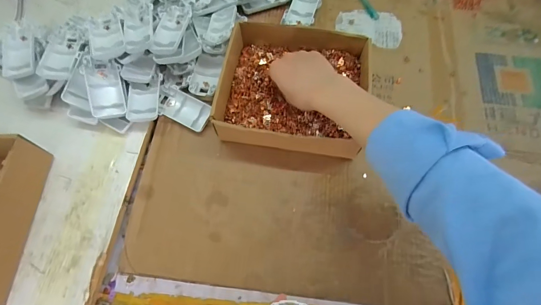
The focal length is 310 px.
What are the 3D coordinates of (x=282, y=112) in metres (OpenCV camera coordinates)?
(0.018, -0.060, 0.473)

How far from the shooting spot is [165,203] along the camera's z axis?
446mm

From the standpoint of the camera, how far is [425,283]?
394 mm

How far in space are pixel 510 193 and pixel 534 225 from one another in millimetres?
26

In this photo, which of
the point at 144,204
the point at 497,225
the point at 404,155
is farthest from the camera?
the point at 144,204

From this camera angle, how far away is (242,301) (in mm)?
403

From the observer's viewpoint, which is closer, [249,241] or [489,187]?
[489,187]

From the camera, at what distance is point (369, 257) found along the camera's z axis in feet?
1.347

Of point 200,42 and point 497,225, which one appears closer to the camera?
point 497,225

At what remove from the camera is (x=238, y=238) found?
1.415 feet

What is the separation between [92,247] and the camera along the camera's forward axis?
0.411m

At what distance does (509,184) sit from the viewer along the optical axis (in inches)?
9.28

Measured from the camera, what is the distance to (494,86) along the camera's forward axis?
0.491 m

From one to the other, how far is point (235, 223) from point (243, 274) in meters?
0.069

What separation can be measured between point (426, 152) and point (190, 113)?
34.1 cm

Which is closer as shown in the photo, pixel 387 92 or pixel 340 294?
pixel 340 294

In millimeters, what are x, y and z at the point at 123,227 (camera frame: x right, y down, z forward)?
(-207, 106, 442)

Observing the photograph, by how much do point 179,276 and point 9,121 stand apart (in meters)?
0.373

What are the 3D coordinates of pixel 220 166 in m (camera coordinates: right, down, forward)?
(-0.075, 0.021, 0.470)

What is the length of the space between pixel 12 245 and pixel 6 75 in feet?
0.788

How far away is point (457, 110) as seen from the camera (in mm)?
483

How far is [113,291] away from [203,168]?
19.8 cm

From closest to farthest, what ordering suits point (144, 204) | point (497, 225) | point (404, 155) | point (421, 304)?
point (497, 225)
point (404, 155)
point (421, 304)
point (144, 204)
